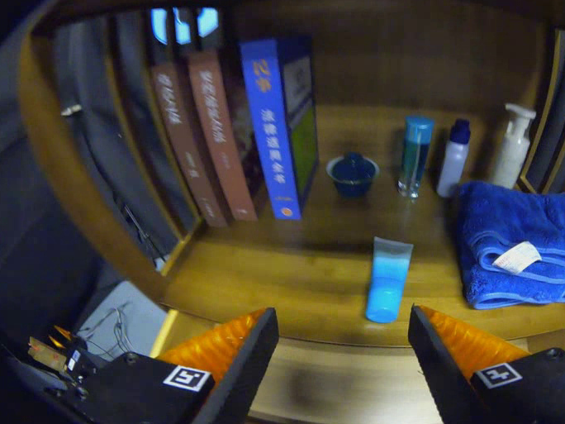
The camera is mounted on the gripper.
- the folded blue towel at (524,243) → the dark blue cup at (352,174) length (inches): 10.7
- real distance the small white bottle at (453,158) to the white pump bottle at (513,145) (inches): 3.7
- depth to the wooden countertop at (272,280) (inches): 12.5
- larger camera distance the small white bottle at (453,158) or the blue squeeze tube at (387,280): small white bottle
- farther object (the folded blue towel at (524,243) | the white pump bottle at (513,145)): white pump bottle
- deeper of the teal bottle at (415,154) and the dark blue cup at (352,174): dark blue cup
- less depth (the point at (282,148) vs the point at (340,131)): point at (282,148)
